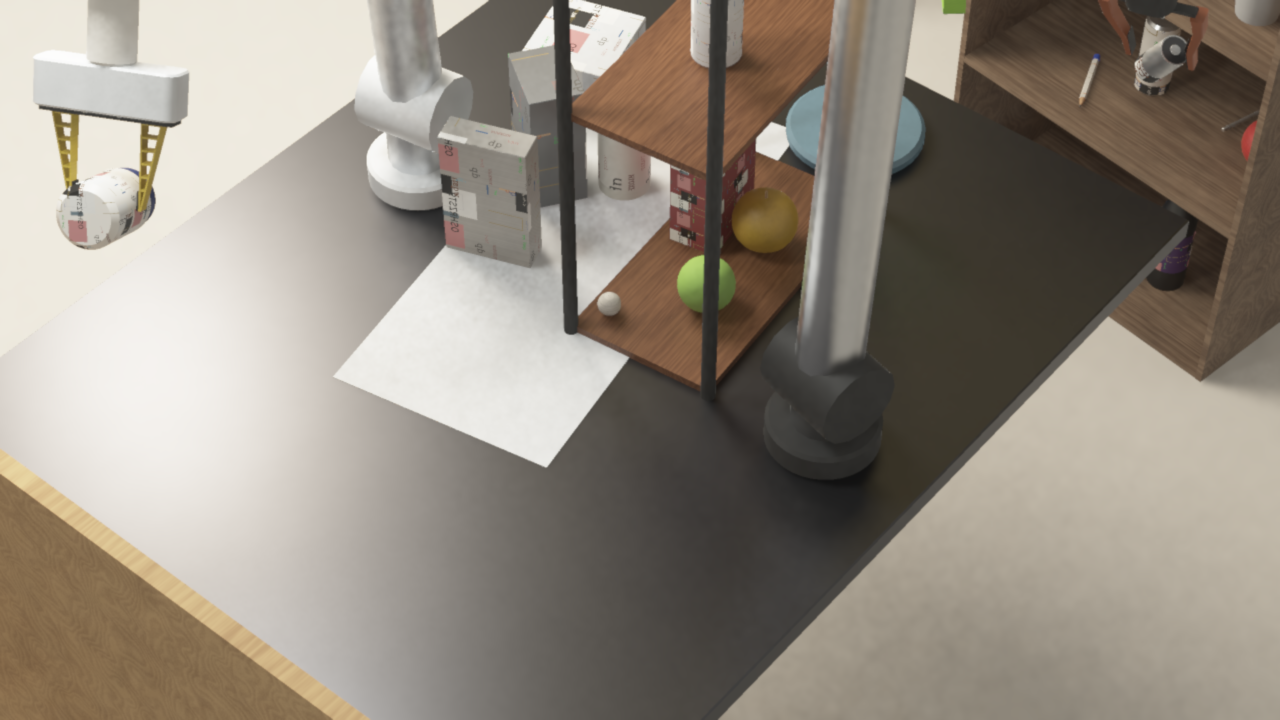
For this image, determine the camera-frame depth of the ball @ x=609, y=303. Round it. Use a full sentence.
The ball @ x=609, y=303 has a depth from the camera of 9 ft.
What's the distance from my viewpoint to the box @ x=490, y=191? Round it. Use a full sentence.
The box @ x=490, y=191 appears at a camera distance of 9 ft.
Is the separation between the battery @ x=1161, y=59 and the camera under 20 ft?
yes
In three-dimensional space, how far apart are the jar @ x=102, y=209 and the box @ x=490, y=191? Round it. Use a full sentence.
The distance separating the jar @ x=102, y=209 and the box @ x=490, y=191 is roughly 2 ft.
